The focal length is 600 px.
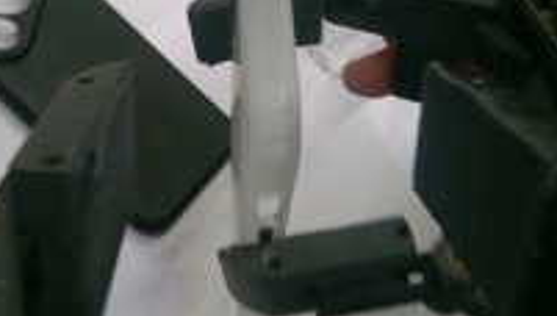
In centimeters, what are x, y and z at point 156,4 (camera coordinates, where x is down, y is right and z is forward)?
(-8.4, -6.7, 31.7)

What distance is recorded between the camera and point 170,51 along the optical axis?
30.9 centimetres

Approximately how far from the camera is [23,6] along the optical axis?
0.267 metres

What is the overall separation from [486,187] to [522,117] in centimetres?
1.1

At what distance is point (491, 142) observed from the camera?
8.9cm

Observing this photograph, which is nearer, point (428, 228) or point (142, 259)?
point (142, 259)

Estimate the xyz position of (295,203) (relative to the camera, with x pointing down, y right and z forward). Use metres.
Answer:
(0.023, 0.007, 0.311)

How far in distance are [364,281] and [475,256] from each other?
4.0 cm

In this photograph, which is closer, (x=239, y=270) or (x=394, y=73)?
(x=239, y=270)

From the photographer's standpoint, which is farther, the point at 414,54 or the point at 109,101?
the point at 414,54

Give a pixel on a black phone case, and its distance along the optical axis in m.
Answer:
[59, 65], 0.262 m

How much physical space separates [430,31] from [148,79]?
151mm

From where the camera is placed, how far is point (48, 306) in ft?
0.242

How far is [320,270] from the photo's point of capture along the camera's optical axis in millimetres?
129

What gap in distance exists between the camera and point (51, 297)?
2.89 inches

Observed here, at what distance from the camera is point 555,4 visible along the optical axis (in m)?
0.161

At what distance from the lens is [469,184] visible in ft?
0.315

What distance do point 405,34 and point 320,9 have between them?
2.7cm
